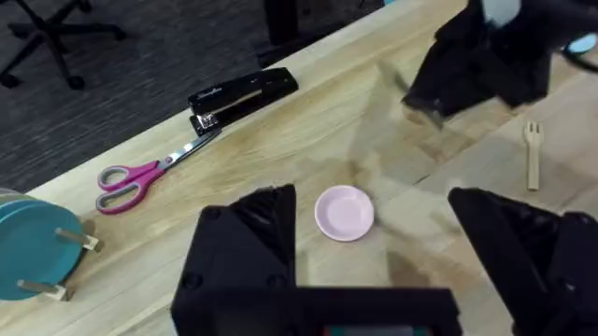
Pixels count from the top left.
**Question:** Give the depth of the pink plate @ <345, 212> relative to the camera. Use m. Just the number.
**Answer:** 0.463

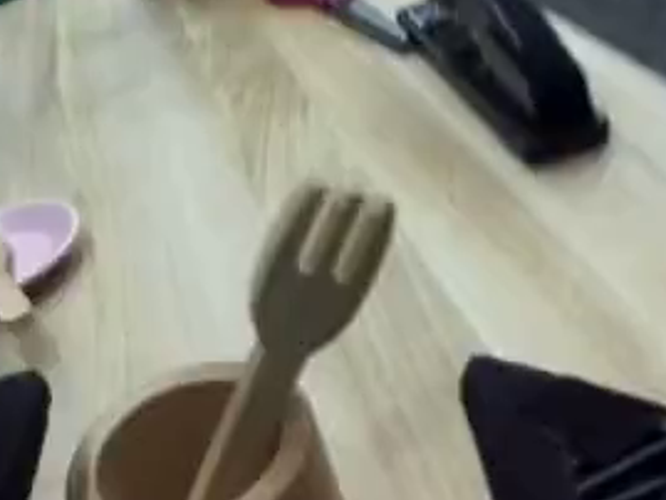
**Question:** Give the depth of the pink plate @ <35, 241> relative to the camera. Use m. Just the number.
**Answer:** 0.412

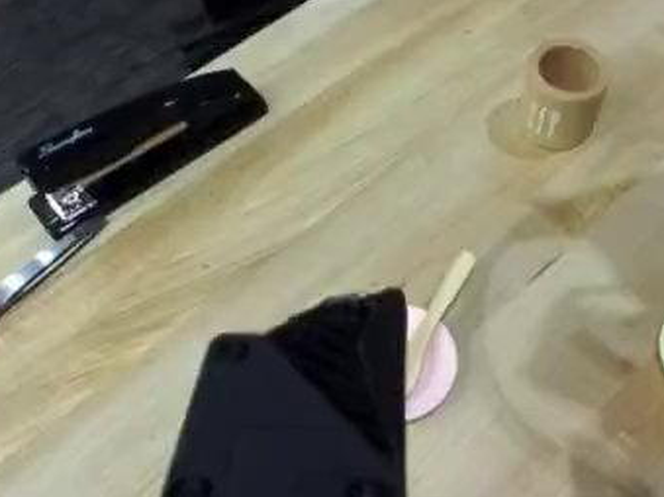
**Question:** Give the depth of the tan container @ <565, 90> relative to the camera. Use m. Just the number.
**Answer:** 0.516

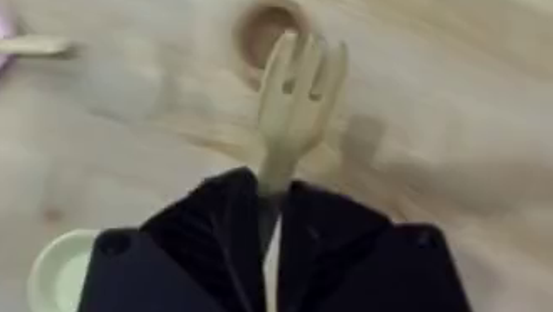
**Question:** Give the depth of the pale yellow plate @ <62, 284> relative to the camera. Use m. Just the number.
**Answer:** 0.441

